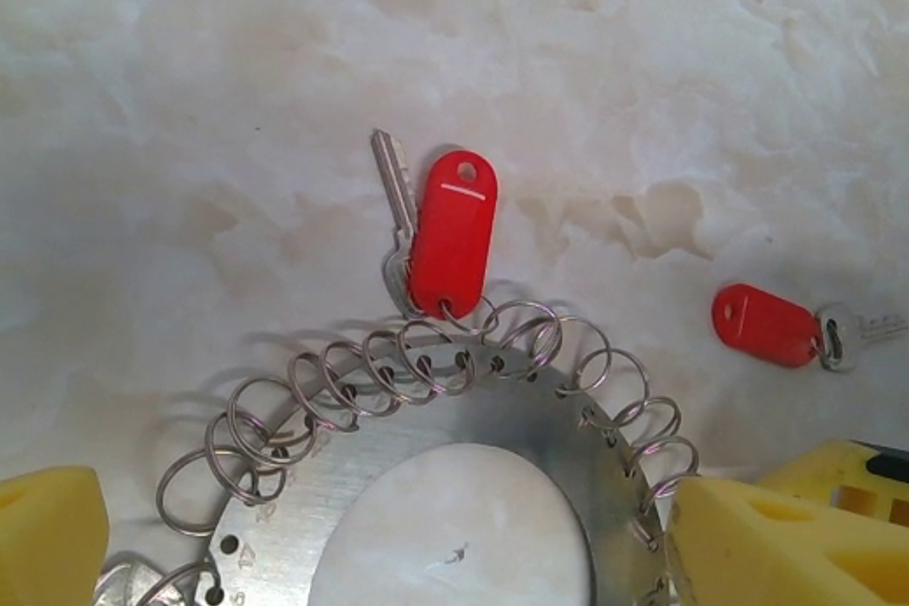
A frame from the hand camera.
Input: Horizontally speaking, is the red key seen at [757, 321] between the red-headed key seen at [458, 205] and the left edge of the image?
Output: no
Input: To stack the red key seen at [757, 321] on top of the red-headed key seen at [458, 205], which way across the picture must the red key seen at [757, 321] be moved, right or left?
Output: left
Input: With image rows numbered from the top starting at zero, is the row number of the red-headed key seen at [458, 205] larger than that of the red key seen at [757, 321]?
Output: no
